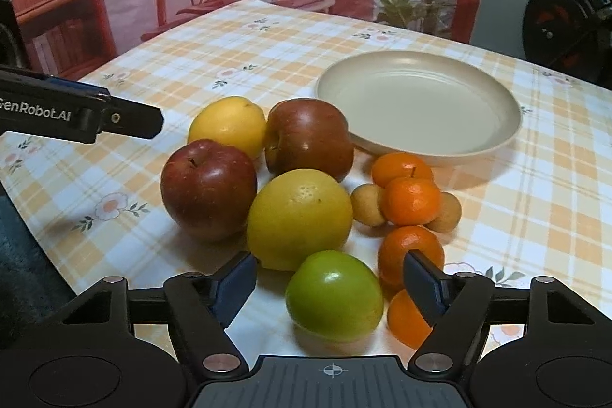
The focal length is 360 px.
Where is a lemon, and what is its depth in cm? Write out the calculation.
Pixel: (300, 215)
Edges: (247, 242), (347, 194)
Size in the image = sqrt((347 - 247)^2 + (242 - 194)^2) = 111 px
Real size ≈ 6.2 cm
Depth = focal length * real size / size in the image = 360 * 6.2 / 111 = 20.1 cm
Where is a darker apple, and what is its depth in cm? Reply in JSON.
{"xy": [206, 180], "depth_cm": 19.6}
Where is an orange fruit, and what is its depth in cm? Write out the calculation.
Pixel: (389, 167)
Edges: (371, 172), (426, 164)
Size in the image = sqrt((426 - 371)^2 + (172 - 164)^2) = 56 px
Real size ≈ 3.8 cm
Depth = focal length * real size / size in the image = 360 * 3.8 / 56 = 24.4 cm
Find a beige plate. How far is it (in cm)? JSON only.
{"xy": [429, 106], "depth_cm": 34.8}
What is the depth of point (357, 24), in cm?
55.4
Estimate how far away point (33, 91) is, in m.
0.102
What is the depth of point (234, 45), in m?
0.488
